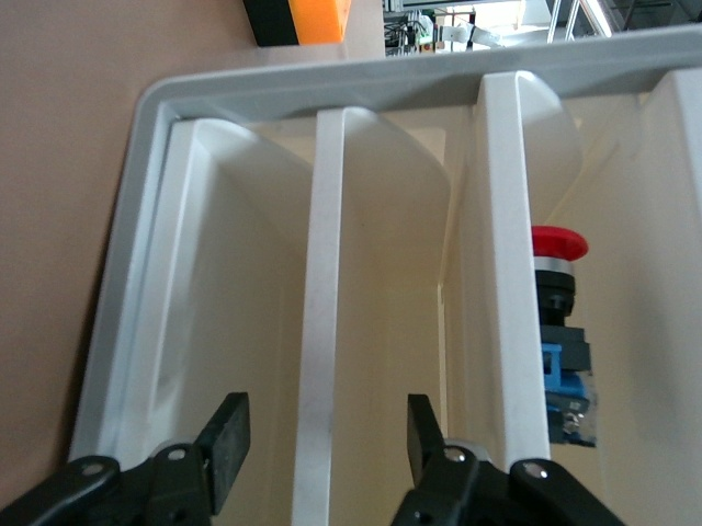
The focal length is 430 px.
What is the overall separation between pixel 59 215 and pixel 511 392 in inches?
6.30

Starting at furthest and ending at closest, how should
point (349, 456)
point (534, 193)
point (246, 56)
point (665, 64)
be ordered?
point (246, 56)
point (534, 193)
point (349, 456)
point (665, 64)

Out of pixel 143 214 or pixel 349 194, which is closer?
pixel 143 214

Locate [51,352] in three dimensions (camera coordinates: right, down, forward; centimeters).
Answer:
(-10.3, 2.9, 14.3)

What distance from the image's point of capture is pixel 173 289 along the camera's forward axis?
6.53 inches

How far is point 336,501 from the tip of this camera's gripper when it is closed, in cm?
3.6

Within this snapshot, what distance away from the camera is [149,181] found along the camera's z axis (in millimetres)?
173

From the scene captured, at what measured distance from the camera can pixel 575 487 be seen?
10.0 cm

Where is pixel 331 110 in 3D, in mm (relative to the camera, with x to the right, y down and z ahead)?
(-10, -69, 186)

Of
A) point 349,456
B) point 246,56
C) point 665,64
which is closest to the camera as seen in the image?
point 665,64

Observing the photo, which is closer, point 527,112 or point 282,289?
point 527,112

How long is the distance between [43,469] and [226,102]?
15.4cm

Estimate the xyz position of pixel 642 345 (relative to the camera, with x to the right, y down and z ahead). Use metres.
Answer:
(0.114, 0.031, 0.166)

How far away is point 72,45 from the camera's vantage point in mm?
150

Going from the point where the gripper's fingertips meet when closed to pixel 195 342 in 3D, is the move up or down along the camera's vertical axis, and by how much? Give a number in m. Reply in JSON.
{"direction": "up", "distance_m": 0.030}

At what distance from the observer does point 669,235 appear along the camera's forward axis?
0.502ft

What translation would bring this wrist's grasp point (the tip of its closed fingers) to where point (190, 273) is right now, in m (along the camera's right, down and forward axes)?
(-0.058, -0.060, 0.013)

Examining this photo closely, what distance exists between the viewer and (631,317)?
0.175 meters

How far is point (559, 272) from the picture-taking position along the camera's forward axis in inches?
6.32

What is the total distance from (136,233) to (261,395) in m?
0.130

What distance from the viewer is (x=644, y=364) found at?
0.164 metres

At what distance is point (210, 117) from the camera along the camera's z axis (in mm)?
191

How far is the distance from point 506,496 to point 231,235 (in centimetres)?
16.8

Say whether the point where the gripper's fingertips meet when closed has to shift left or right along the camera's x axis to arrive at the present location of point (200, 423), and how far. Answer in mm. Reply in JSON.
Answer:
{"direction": "left", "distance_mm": 55}

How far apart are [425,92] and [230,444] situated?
0.498ft

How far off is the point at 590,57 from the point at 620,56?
0.41 inches

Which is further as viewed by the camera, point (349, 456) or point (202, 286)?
point (349, 456)
